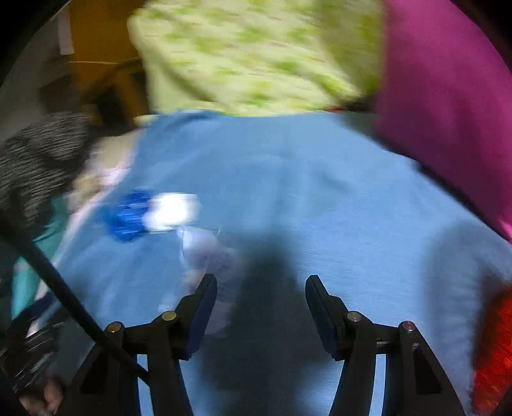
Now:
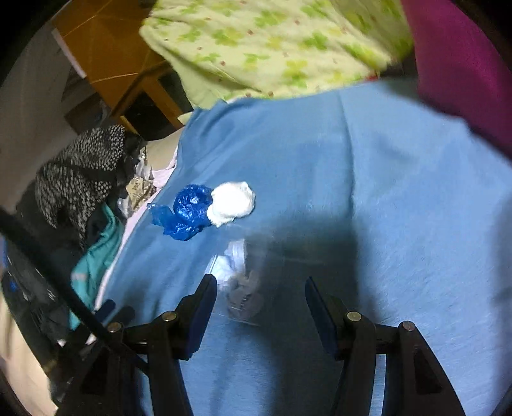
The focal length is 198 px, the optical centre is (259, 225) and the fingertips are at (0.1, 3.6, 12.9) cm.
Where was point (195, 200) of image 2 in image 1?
[139, 205]
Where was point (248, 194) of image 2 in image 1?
[190, 205]
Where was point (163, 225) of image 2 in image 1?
[108, 225]
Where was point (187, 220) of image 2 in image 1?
[130, 223]
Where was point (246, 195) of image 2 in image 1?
[187, 206]
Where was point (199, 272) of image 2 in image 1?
[137, 275]
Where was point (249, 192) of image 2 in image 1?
[191, 203]
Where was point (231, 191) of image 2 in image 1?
[173, 202]
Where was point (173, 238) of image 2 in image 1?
[116, 239]
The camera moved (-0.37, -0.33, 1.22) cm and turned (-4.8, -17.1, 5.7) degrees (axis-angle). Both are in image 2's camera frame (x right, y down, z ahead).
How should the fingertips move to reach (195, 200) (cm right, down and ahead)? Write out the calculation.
In image 1: (139, 205)
Lens distortion: too large to triangulate
Estimated depth ≈ 26.4 cm
Right of the camera ≈ -8.9 cm
Down from the camera ≈ -3.5 cm
Offset = (right, down, depth) − fingertips = (-8.9, -3.5, 26.4) − (0.1, 3.6, 12.9) = (-9.0, -7.1, 13.5) cm
Would the fingertips close on that exact spot? no
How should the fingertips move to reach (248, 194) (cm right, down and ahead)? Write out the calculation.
In image 1: (190, 205)
Lens distortion: small
Without the rotation = (190, 205) rotated by (4.8, 17.1, -5.7) degrees = (249, 193)
Shift in x = 249 − 248 = 1 px, too small to triangulate
Estimated depth ≈ 24.8 cm
Right of the camera = (x − centre x) × depth / focal length = (248 − 259) × 24.8 / 198 = -1.4 cm
Down from the camera = (y − centre y) × depth / focal length = (194 − 225) × 24.8 / 198 = -3.9 cm
Offset = (right, down, depth) − fingertips = (-1.4, -3.9, 24.8) − (0.1, 3.6, 12.9) = (-1.5, -7.5, 11.9) cm
Would the fingertips close on that exact spot? no
